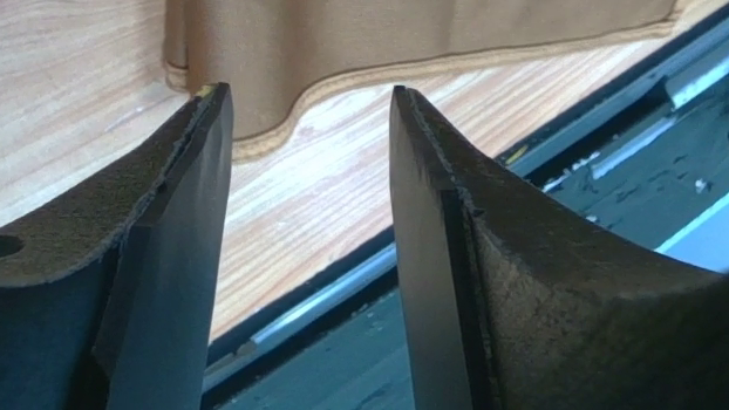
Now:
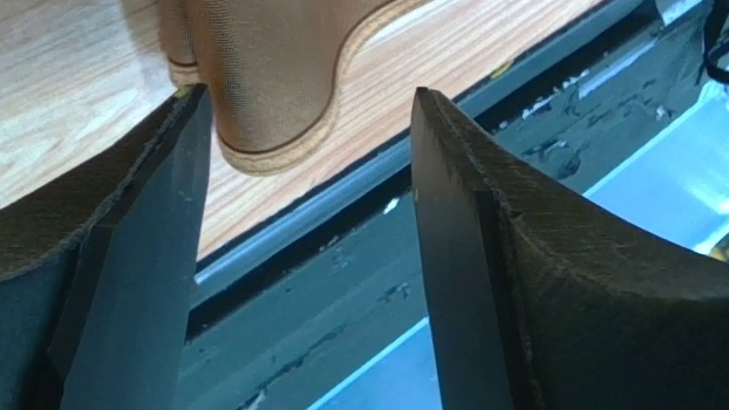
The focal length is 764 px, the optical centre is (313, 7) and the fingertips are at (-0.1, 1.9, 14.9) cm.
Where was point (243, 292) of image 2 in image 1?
[289, 350]
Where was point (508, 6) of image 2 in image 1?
[487, 106]
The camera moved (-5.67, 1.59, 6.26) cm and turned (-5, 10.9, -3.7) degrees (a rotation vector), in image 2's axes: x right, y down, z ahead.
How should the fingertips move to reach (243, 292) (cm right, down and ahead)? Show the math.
In image 1: (289, 350)
Lens distortion: small
Without the rotation = (289, 350) rotated by (5, -10.9, 3.7) degrees = (124, 274)
Parallax in x = 124 - 243 = -119 px
Pixels from centre = 124 - 313 = -189 px
Depth = (focal length * move right - pixels from centre * move ahead) / parallax = (764 * (-5.67) - (-189) * 6.26) / (-119) = (-4331.88 - (-1183.14)) / (-119) = -3148.74 / (-119) = 26.5 cm
Right of the camera = (x - centre x) * depth / focal length = (243 - 313) * 26.5 / 764 = -2.4 cm
Down from the camera = (y - centre y) * depth / focal length = (292 - 7) * 26.5 / 764 = 9.9 cm
From the fingertips = (right, down, depth) - fingertips = (-2.4, 9.9, 26.5) - (-0.1, 1.9, 14.9) = (-2.3, 8.0, 11.6) cm
If I closed now, would that point be between the fingertips? no
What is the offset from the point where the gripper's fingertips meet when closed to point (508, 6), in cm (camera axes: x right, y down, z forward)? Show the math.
In image 1: (487, 106)
Lens distortion: small
Without the rotation = (487, 106) rotated by (5, -10.9, 3.7) degrees = (334, 43)
Parallax in x = 334 - 508 = -174 px
Pixels from centre = 334 - 313 = 21 px
Depth = (focal length * move right - pixels from centre * move ahead) / parallax = (764 * (-5.67) - 21 * 6.26) / (-174) = (-4331.88 - 131.46) / (-174) = -4463.34 / (-174) = 25.7 cm
Right of the camera = (x - centre x) * depth / focal length = (508 - 313) * 25.7 / 764 = 6.6 cm
Down from the camera = (y - centre y) * depth / focal length = (6 - 7) * 25.7 / 764 = 0.0 cm
From the fingertips = (right, down, depth) - fingertips = (6.6, 0.0, 25.7) - (-0.1, 1.9, 14.9) = (6.7, -1.9, 10.8) cm
If I closed now, would that point be between the fingertips? no
